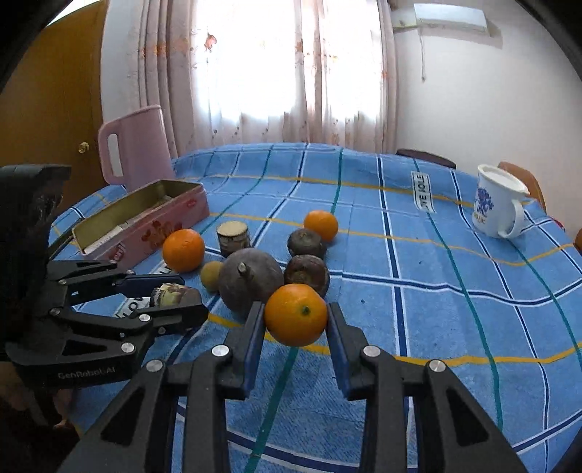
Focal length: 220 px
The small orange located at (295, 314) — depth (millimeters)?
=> I'd estimate 99 millimeters.
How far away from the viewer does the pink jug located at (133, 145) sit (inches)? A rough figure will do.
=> 15 inches or so.
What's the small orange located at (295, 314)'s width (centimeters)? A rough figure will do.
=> About 3 centimeters across.
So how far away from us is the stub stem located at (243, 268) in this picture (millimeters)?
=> Roughly 130 millimeters.
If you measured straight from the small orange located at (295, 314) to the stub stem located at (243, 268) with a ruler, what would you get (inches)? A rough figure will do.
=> My estimate is 2 inches.
